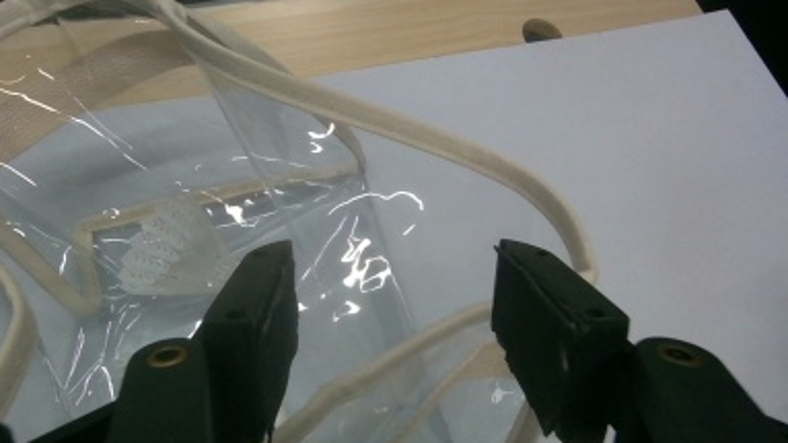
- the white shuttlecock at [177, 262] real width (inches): 2.2
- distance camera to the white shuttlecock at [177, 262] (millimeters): 270
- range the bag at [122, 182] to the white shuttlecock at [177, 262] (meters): 0.087
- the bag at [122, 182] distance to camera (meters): 0.311
